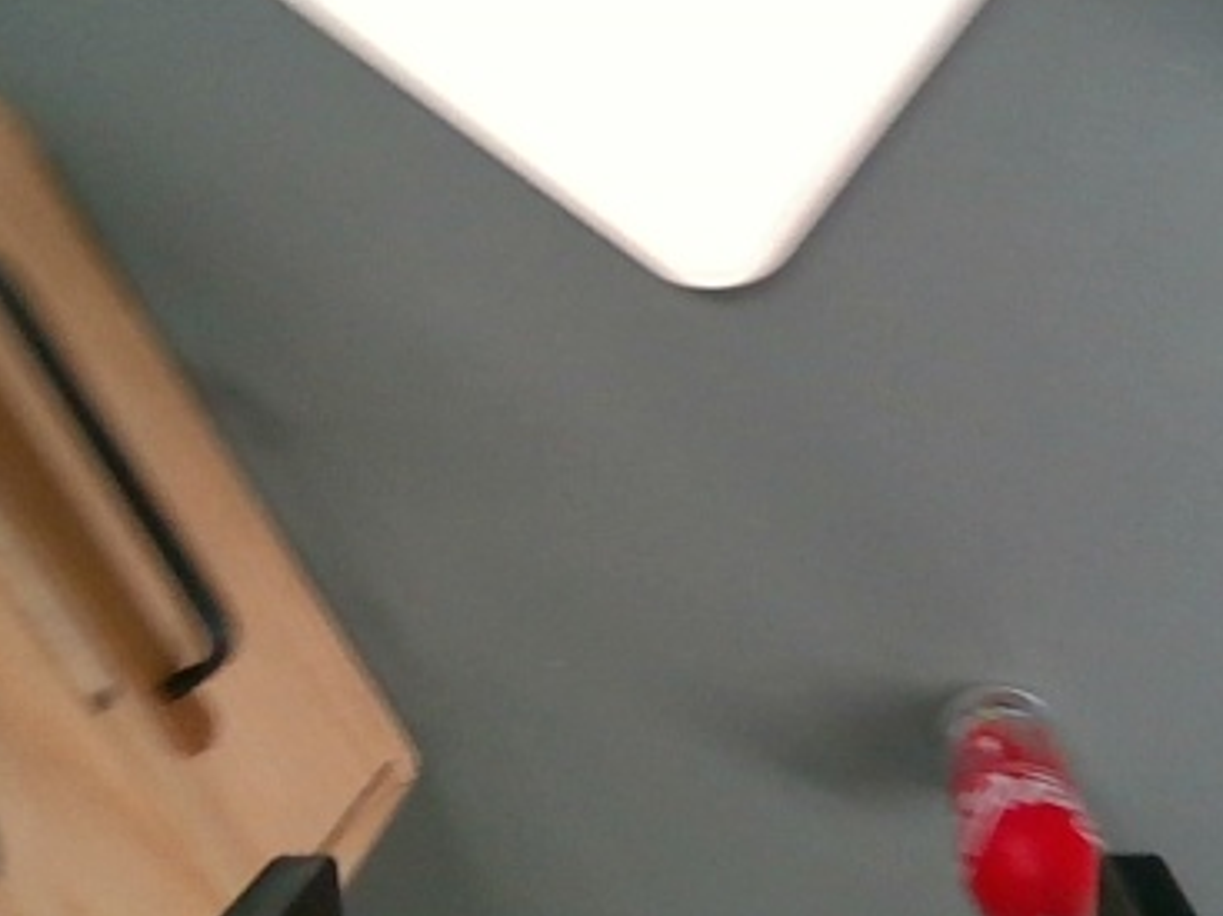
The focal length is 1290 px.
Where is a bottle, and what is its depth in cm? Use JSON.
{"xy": [1024, 837], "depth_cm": 45.8}
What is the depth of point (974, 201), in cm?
53.5
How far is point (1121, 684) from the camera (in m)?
0.58
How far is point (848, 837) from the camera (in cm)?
59.8
